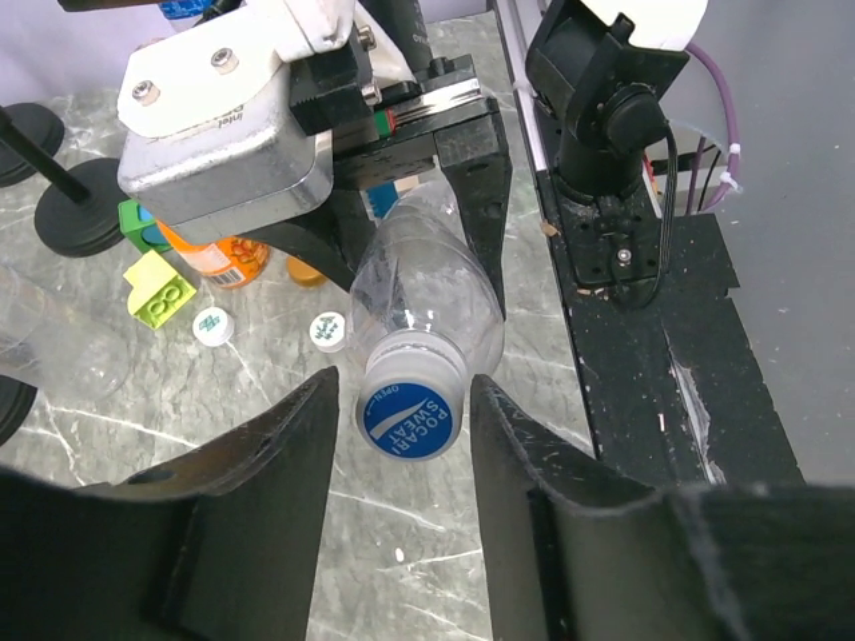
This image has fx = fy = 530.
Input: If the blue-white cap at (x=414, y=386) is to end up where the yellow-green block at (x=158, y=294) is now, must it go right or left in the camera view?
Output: left
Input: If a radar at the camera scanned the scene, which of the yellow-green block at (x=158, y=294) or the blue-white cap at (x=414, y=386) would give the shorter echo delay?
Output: the blue-white cap
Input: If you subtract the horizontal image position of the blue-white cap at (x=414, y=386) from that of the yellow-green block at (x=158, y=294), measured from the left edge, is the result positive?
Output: no
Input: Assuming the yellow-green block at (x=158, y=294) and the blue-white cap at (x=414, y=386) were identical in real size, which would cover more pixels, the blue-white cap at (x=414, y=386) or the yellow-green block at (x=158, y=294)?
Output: the blue-white cap
